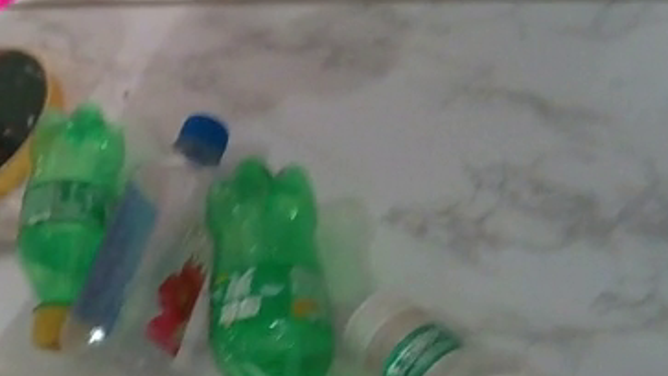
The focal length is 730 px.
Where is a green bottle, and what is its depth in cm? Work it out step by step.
Location: (271, 310)
Edge pixels: (212, 326), (328, 310)
Size in the image = √((328 − 212)² + (326 − 310)²) = 117 px
True size ≈ 5.7 cm
Depth = focal length × true size ÷ size in the image = 730 × 5.7 ÷ 117 = 35.6 cm
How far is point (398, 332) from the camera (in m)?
0.330
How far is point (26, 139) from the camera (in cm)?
52.8
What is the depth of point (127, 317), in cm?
40.8
